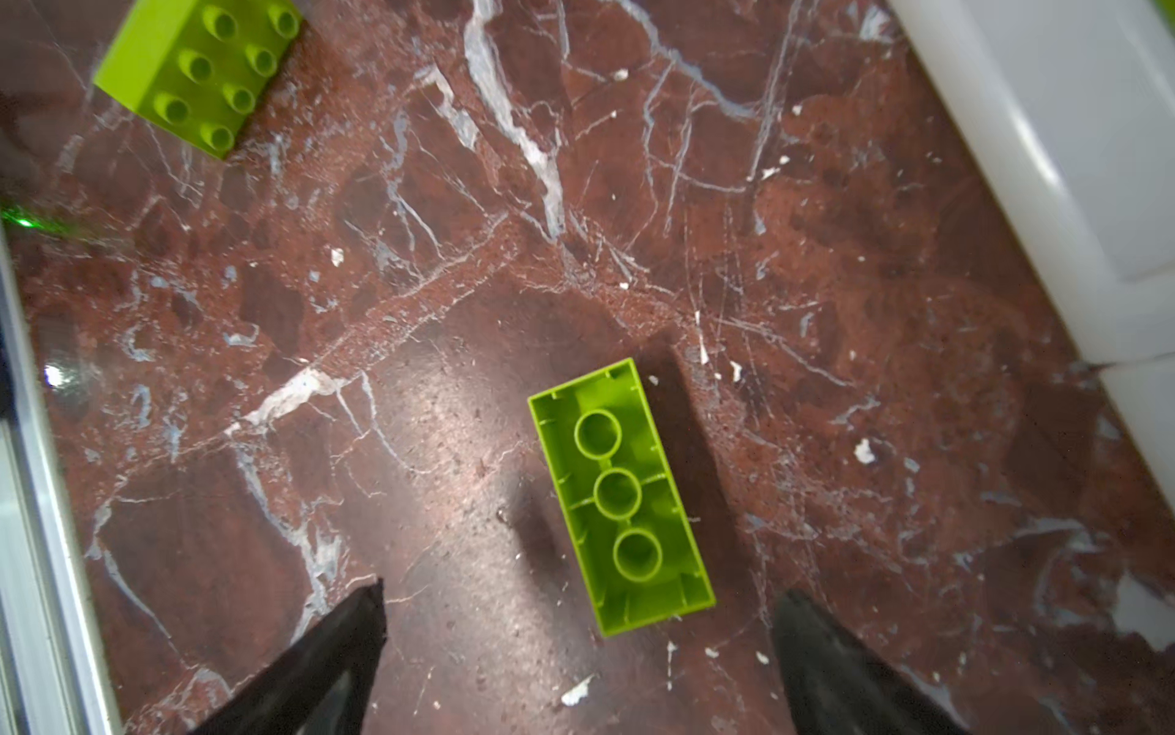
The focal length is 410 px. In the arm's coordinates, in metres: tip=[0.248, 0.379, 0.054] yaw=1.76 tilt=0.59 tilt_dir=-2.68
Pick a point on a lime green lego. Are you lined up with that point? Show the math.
Lime green lego: at (646, 580)
Where the gripper would land: (579, 576)
Offset right in the picture ≈ 0.018 m
Offset up in the picture ≈ -0.001 m
Picture right, in the arm's axes = (cos(yaw), sin(yaw)) = (cos(1.76), sin(1.76)) = (-0.188, 0.982)
Picture up, in the arm's axes = (-sin(yaw), cos(yaw)) = (-0.982, -0.188)
Move = offset right * picture right + offset up * picture up = 0.018 * (-0.188, 0.982) + (-0.001) * (-0.982, -0.188) = (-0.002, 0.018) m
New position = tip + move = (0.248, 0.379) + (-0.002, 0.018) = (0.246, 0.397) m
Distance to move = sqrt((-0.002)^2 + 0.018^2) = 0.018 m
Lined up (within 0.02 m)? 0.018 < 0.02, so yes
